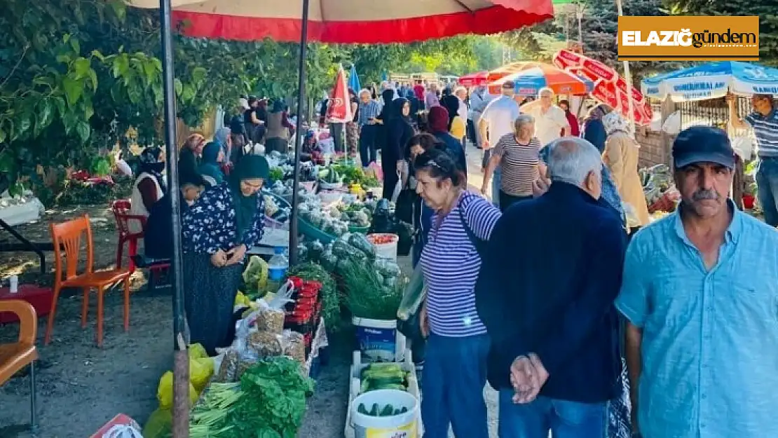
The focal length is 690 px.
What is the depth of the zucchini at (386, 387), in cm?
428.5
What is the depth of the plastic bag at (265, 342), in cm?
380.3
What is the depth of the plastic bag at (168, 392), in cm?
376.6
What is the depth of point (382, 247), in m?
7.10
